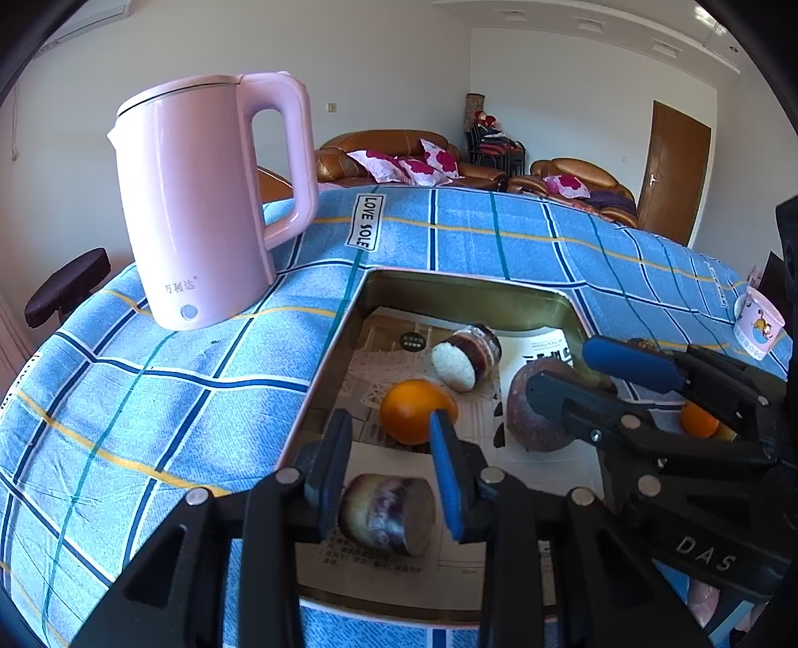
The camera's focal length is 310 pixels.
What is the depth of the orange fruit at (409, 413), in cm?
15.3
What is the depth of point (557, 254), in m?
0.31
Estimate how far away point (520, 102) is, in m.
2.90
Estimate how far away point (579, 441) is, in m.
0.15
